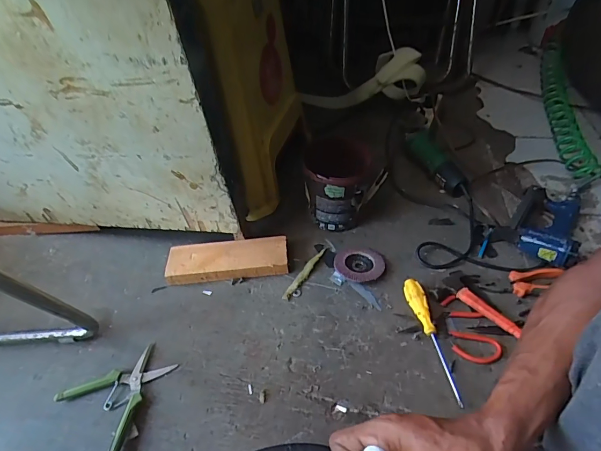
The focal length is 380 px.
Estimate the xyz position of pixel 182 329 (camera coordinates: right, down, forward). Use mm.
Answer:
(-213, 187, 677)

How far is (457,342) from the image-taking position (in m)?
0.63

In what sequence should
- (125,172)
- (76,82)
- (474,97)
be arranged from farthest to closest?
(474,97) > (125,172) > (76,82)

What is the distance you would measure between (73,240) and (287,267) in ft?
1.62

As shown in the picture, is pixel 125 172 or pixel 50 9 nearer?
pixel 50 9

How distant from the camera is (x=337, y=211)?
779 millimetres

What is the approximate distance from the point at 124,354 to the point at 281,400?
28.5 centimetres

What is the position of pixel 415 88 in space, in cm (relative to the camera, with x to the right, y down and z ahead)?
(34.1, -40.6, 111.4)

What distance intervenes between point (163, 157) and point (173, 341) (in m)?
0.32

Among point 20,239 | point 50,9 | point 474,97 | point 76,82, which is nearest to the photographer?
point 50,9

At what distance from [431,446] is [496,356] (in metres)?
0.40

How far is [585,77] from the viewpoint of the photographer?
113.0cm

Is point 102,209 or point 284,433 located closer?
point 284,433

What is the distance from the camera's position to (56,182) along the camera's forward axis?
28.23 inches

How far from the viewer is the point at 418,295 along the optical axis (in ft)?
2.20

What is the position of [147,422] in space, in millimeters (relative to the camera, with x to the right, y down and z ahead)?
(-232, 299, 571)

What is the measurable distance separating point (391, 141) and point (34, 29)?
2.437 feet

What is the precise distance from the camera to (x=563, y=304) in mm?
354

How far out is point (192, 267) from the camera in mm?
733

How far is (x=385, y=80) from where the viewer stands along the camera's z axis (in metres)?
1.06

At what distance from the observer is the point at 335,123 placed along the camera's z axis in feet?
3.73

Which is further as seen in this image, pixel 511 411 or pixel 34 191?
pixel 34 191

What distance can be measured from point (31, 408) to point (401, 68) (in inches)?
43.41
